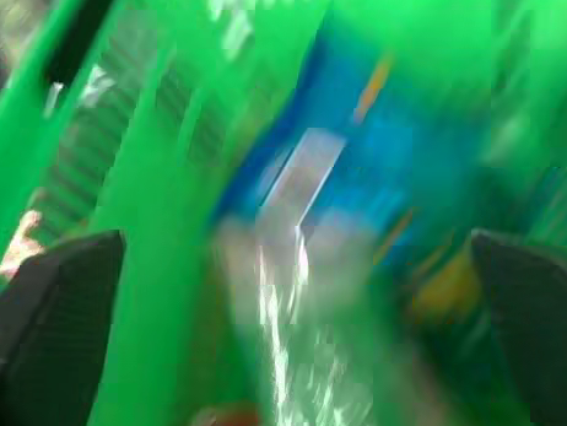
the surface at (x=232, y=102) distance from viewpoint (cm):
31.0
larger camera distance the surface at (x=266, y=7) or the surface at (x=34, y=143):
surface at (x=266, y=7)
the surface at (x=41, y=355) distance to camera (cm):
6.4
